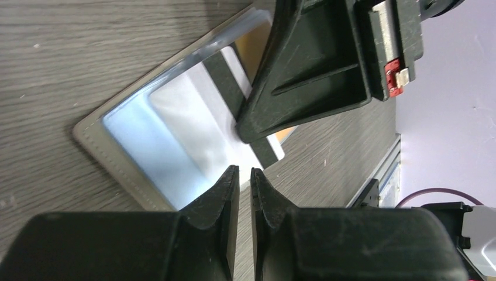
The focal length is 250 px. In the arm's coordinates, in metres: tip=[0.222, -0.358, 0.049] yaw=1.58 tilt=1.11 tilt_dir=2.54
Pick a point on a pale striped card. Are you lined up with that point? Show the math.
Pale striped card: at (196, 110)
Where the gripper would land if lowered straight down: (207, 167)
Offset right in the picture ≈ -0.019 m
Offset up in the picture ≈ 0.035 m
Picture right, in the arm's axes = (cos(yaw), sin(yaw)) = (cos(1.58), sin(1.58)) = (-0.009, 1.000)
Picture up, in the arm's axes = (-sin(yaw), cos(yaw)) = (-1.000, -0.009)
Move = offset right × picture right + offset up × picture up = -0.019 × (-0.009, 1.000) + 0.035 × (-1.000, -0.009) = (-0.035, -0.019) m
New position = tip + move = (0.222, -0.358) + (-0.035, -0.019) = (0.187, -0.377) m
Length of the move = √((-0.035)² + (-0.019)²) = 0.040 m
Lined up (within 0.02 m)? 0.040 ≥ 0.02, so no
